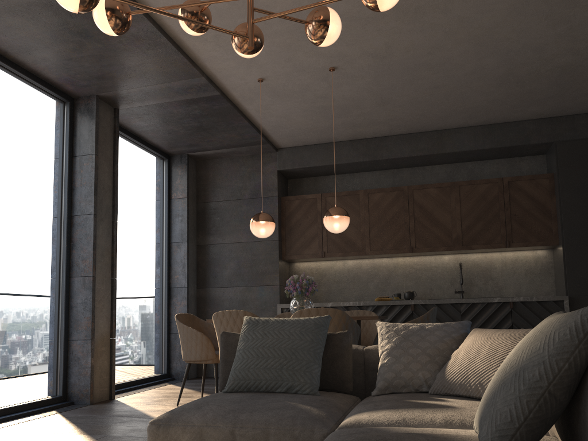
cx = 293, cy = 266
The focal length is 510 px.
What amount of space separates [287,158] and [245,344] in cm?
444

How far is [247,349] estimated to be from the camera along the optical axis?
9.01ft

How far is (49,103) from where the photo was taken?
480cm

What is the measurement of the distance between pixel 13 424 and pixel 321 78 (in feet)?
13.1

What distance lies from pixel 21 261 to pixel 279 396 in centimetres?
305

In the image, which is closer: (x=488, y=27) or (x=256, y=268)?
(x=488, y=27)

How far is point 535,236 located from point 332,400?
4.56m

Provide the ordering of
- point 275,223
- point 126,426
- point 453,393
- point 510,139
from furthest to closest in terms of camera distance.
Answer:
point 275,223 > point 510,139 > point 126,426 > point 453,393

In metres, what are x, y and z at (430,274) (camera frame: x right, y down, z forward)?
(1.78, 0.09, 6.63)

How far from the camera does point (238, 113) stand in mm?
5561

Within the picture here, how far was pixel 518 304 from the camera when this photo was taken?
228 inches

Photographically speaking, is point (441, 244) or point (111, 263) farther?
point (441, 244)

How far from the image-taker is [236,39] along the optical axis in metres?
2.89

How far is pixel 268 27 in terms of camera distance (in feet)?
13.2

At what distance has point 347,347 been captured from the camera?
2775mm

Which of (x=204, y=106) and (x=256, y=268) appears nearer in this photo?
(x=204, y=106)

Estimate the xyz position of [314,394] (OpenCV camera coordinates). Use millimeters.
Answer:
(104, 633, 2525)

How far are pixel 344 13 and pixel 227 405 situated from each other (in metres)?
3.06

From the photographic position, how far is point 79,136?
5.02m

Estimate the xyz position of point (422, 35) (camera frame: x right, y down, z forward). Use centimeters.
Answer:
(106, -190, 417)

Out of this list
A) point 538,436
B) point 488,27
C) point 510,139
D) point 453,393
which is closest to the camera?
point 538,436

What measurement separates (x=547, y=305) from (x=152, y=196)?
4.92 meters

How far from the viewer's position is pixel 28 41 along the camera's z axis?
13.3ft
